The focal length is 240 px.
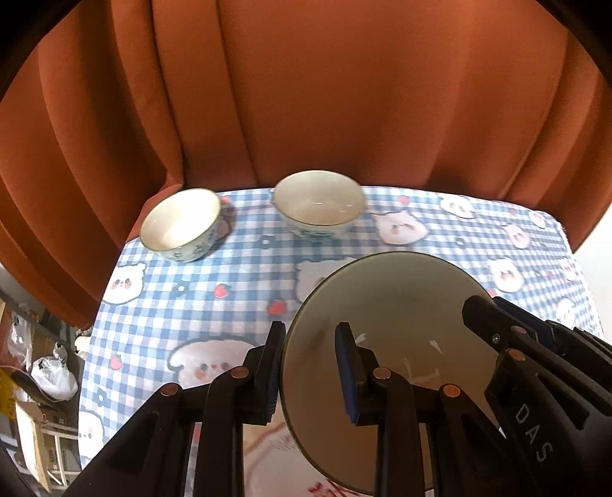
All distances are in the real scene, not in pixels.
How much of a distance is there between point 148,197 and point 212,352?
395 mm

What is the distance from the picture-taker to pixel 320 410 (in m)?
0.102

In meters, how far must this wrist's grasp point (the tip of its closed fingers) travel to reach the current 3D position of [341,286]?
0.031

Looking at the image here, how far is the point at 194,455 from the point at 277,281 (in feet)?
0.756

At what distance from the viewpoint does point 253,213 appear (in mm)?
384

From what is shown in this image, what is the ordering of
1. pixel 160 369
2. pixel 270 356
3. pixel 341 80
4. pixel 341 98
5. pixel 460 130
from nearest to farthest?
pixel 270 356, pixel 160 369, pixel 341 80, pixel 341 98, pixel 460 130

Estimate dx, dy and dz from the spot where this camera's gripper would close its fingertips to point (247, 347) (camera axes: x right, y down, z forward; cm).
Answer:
(-7.1, 5.8, 12.5)

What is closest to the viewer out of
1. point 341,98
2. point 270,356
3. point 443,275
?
point 270,356

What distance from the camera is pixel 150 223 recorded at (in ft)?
0.941

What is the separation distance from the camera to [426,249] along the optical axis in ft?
1.145

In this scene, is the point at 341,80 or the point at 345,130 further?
the point at 345,130

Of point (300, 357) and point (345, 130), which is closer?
point (300, 357)

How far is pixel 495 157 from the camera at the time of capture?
34.3 cm

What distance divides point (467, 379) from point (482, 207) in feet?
1.603

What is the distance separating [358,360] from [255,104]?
35.5cm

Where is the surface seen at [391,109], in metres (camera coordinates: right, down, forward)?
(0.132, -0.253, 0.298)

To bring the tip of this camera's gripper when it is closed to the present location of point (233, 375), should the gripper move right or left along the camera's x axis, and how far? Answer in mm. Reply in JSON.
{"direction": "left", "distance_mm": 27}

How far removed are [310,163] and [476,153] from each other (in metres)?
0.347

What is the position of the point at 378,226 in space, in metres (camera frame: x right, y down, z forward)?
(0.116, -0.068, 0.374)

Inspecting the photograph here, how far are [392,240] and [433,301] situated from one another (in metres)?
0.246

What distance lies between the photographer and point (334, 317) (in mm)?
123

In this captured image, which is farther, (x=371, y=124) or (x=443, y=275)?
(x=371, y=124)

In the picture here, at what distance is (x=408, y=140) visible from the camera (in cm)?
34.8

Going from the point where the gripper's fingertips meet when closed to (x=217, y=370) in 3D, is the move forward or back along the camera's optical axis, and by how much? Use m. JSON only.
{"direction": "forward", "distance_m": 0.107}

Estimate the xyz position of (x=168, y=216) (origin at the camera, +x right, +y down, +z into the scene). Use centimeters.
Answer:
(-21.5, -7.8, 31.1)

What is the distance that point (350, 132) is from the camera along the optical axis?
1.110ft

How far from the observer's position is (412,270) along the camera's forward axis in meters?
0.128
